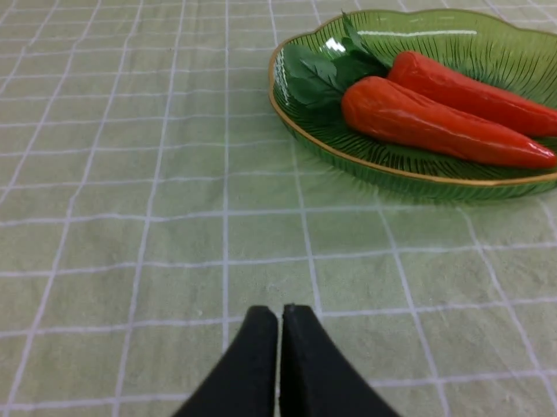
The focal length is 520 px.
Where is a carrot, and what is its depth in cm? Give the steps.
Pixel: (389, 112)
Endpoints: (343, 93), (528, 168)
Size in the image = sqrt((528 - 343)^2 + (168 - 93)^2) = 200 px
Real size: about 13.0 cm
Depth = focal length * real size / size in the image = 520 * 13.0 / 200 = 33.8 cm
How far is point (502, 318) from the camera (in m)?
0.261
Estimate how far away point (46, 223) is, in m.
0.318
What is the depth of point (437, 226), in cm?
31.1
